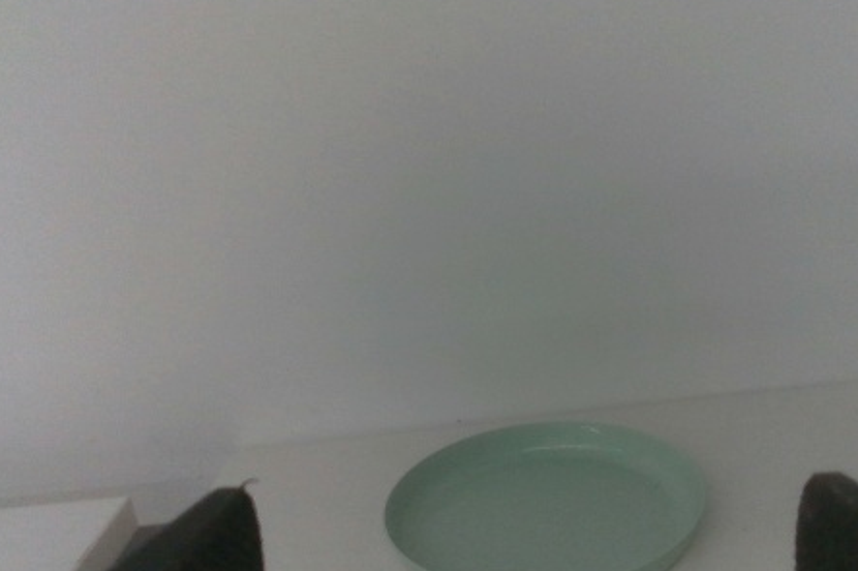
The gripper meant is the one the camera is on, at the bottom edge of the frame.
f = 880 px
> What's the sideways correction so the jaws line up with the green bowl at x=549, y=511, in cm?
About 2.5 cm right, I think.
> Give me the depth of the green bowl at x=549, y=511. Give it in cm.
That's 53.3 cm.
